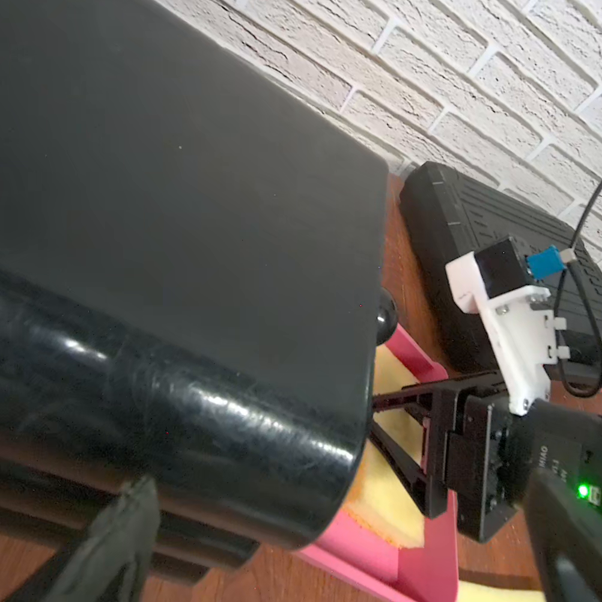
In the pointing direction, the distance still to close between the jaws and the sponge @ [381, 505] is 11 centimetres.
Laterally, the sponge @ [381, 505] lies away from the gripper tips by 2 centimetres to the right.
On the wrist cam picture, the sponge @ [381, 505] is away from where the fingers aim, vertically, by 17 centimetres down.
